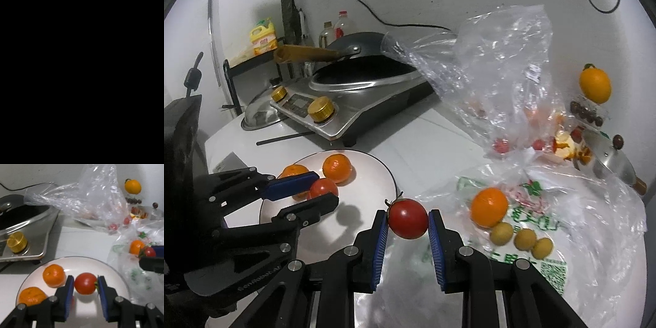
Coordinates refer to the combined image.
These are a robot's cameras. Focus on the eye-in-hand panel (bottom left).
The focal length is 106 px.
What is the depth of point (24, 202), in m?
0.31
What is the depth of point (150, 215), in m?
0.37
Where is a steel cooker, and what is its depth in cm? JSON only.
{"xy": [16, 238], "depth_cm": 16.2}
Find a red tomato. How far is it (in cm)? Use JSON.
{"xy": [85, 284], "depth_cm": 11.3}
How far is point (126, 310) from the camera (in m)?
0.06
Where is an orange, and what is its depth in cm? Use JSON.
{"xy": [137, 247], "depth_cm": 22.2}
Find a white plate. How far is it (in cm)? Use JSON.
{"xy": [112, 270], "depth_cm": 17.8}
